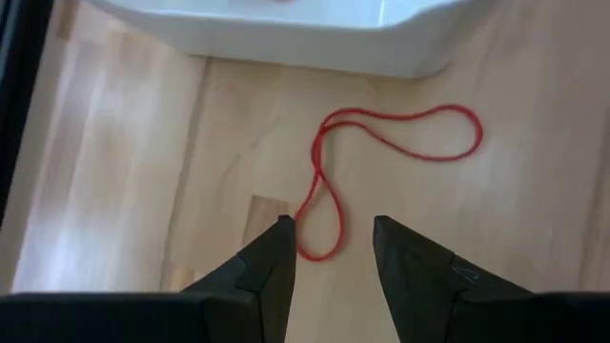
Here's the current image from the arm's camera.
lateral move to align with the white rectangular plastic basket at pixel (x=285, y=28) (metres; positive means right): -0.019
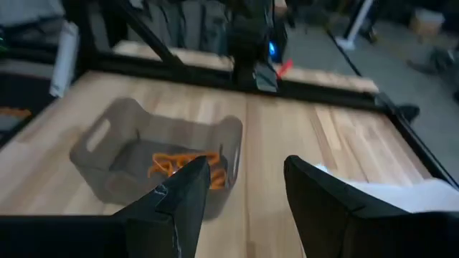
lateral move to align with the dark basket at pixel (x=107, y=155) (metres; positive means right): -0.188
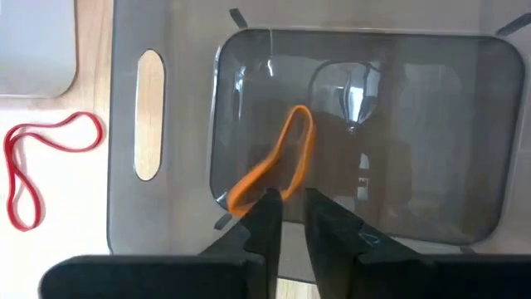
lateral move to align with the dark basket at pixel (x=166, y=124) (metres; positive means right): -0.080
